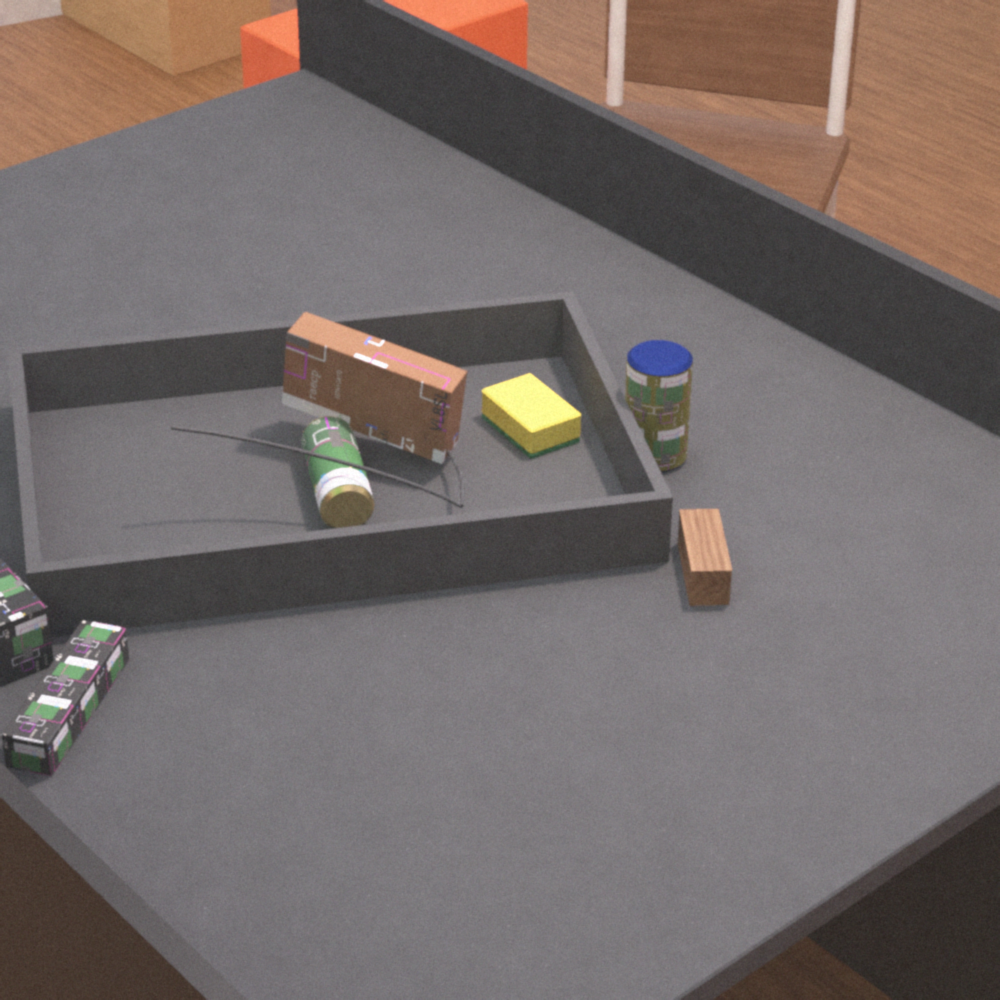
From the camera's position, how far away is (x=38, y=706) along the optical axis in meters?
2.014

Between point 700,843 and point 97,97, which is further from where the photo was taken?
point 97,97

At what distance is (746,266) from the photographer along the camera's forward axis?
2.648 metres

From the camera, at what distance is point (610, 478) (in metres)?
2.369

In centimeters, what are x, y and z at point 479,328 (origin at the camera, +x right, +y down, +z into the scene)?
(-2.2, -18.4, 252.2)

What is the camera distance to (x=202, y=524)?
7.539 ft

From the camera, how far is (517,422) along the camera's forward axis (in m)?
2.395

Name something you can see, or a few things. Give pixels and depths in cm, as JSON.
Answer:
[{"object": "box", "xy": [373, 386], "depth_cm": 233.6}, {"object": "can", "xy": [661, 398], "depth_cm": 232.8}]

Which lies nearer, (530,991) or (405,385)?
(530,991)

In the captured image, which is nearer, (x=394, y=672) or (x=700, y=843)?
(x=700, y=843)

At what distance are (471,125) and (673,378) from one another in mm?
747

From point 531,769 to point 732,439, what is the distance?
1.839 ft

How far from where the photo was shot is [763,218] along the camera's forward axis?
8.519 ft

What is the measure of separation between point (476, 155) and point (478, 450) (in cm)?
67.1

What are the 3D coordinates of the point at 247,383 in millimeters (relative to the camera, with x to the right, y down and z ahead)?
(-268, -124, 2499)

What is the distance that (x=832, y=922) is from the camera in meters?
2.985

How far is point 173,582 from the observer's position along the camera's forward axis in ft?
7.047

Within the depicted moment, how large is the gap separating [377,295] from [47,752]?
86.2 centimetres
